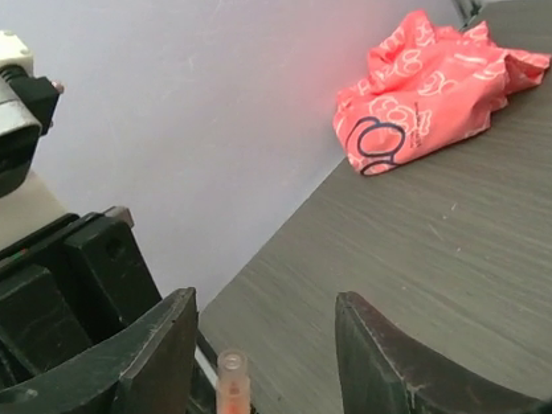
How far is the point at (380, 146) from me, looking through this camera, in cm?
71.2
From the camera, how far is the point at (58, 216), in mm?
197
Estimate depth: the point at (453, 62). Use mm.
680
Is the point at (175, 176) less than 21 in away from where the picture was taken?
no
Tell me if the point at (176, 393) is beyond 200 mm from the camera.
no
